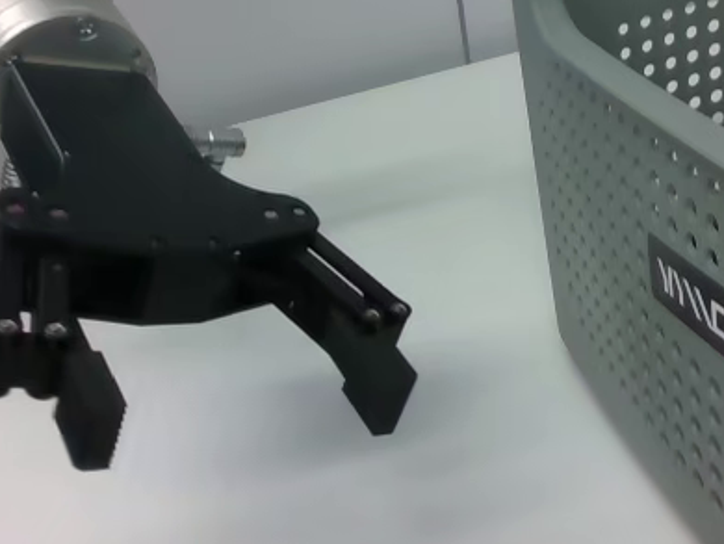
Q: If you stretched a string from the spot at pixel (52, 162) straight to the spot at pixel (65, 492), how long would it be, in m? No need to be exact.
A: 0.18 m
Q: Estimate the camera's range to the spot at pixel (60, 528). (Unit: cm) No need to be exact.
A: 43 cm
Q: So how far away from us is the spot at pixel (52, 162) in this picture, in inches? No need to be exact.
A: 13 in
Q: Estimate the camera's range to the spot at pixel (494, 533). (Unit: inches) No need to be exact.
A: 15 in
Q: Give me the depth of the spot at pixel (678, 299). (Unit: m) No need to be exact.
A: 0.32 m
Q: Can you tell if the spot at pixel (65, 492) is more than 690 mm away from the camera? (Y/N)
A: N
